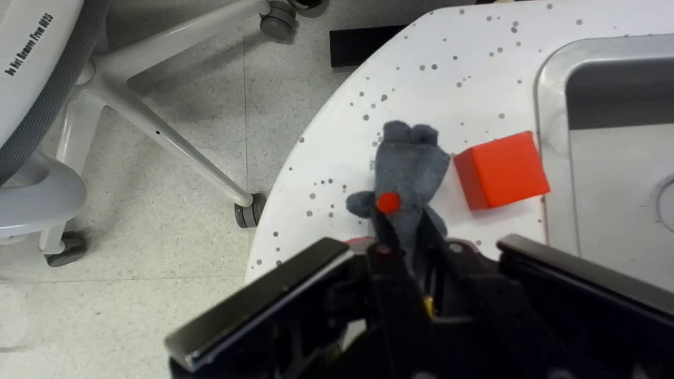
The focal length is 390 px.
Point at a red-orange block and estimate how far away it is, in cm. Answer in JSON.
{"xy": [507, 170], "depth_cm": 17.1}
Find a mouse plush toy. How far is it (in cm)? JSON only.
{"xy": [408, 164], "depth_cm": 16.2}
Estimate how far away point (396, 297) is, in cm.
9.6
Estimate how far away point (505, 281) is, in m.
0.102
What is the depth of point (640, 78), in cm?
21.2
